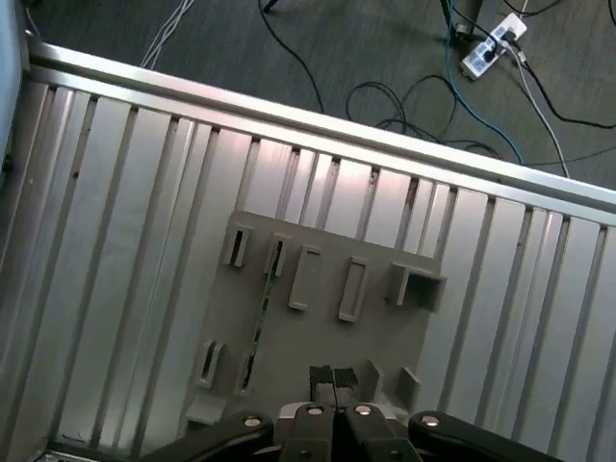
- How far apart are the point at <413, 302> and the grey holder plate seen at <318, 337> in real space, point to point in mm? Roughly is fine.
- 96 mm
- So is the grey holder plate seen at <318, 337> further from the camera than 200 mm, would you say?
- yes
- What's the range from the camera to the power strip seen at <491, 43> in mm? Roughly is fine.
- 1192 mm
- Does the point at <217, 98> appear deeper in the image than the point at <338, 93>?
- no
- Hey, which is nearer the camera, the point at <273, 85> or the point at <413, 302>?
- the point at <413, 302>
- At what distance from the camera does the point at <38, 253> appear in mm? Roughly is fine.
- 357 mm
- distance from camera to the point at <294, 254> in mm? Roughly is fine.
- 355 mm
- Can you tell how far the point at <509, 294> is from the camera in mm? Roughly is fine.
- 378 mm
